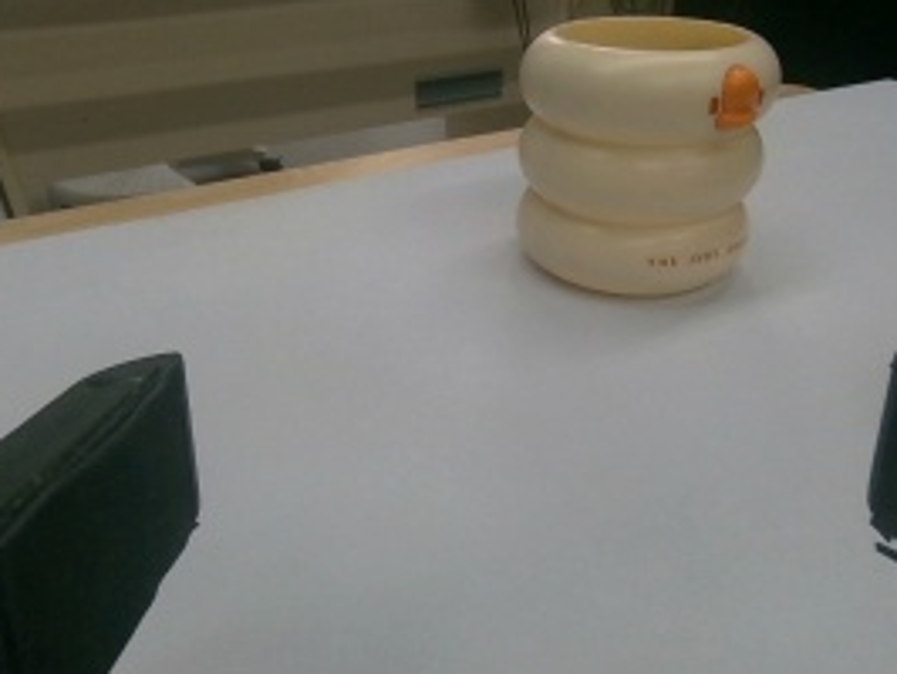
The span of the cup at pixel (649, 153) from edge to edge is 3.8 inches.
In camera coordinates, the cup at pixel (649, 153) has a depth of 10.9 inches.
